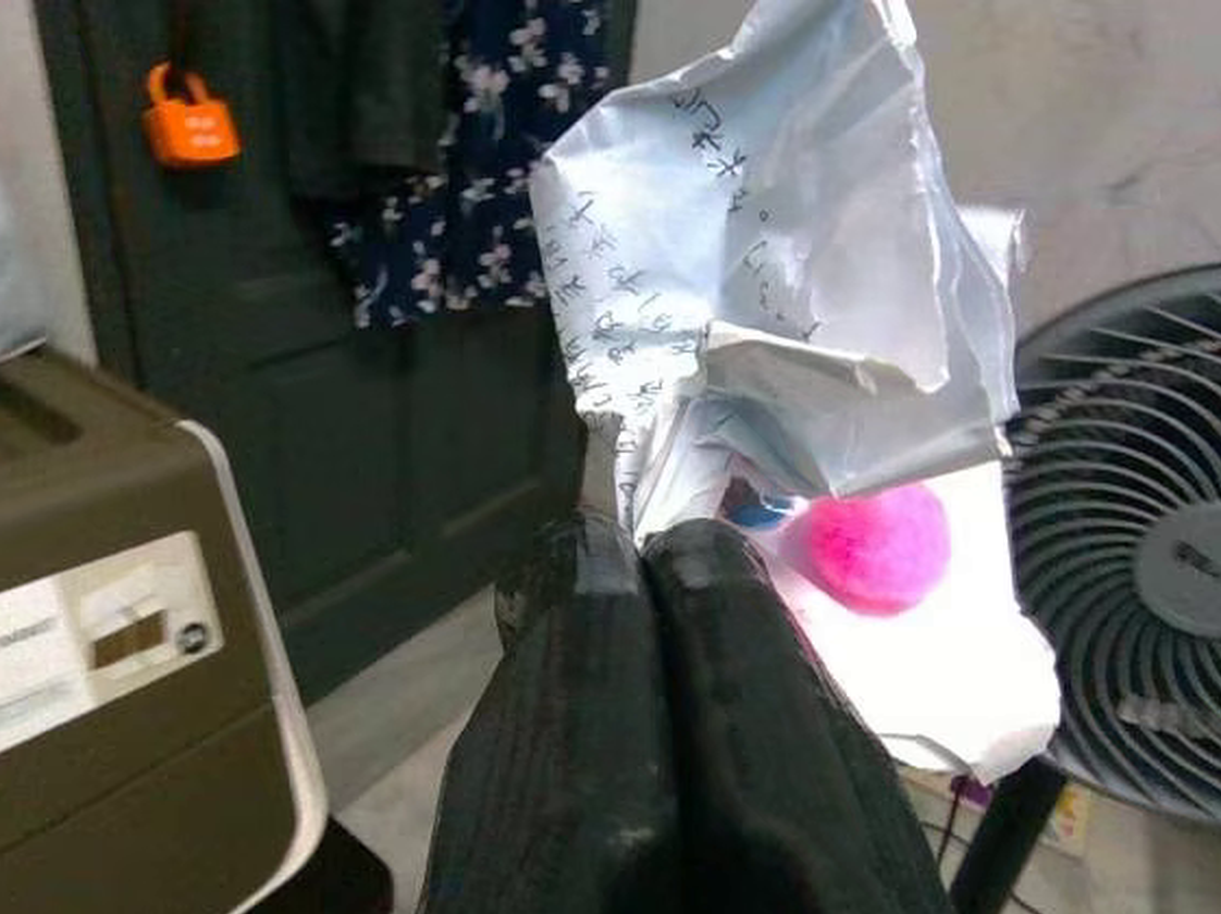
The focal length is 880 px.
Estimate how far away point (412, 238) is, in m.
0.949
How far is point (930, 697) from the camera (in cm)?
12.1
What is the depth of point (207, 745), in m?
0.343
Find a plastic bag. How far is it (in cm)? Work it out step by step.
Location: (778, 294)
Endpoints: (555, 315), (955, 209)
Size in pixels = √((955 - 555)² + (315 - 209)²) = 414 px
Physical size ≈ 5.8 cm
Depth = focal length × physical size / size in pixels = 880 × 5.8 / 414 = 12.3 cm
